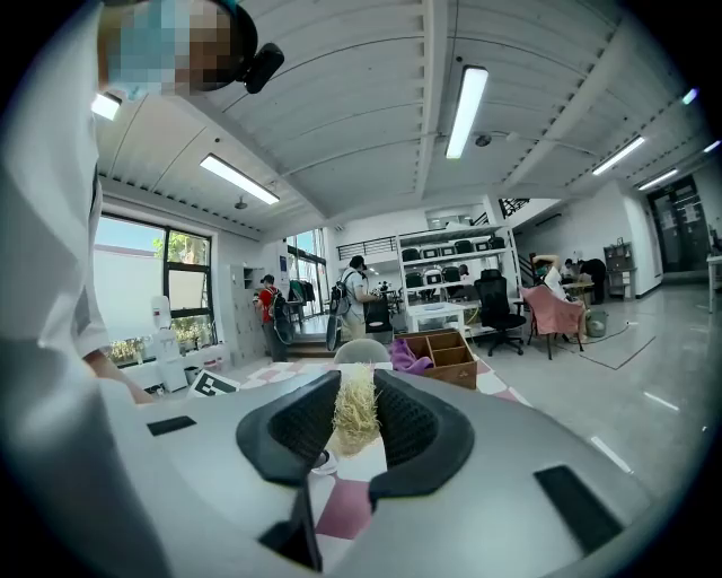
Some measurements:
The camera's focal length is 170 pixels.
How far would I have to move to get from the point at (353,195) to the point at (501,176) in a straight line (cm)?
approx. 290 cm
Pick the farther one: the point at (283,252) or the point at (501,176).
the point at (283,252)
How far is the point at (353,195) from me, looking through this camera (cm)?
approx. 298 cm
Estimate depth: the point at (289,151). Use cm.
approx. 171 cm
Guess how far the point at (448,257) is from the lens. Use cm.
approx. 246 cm
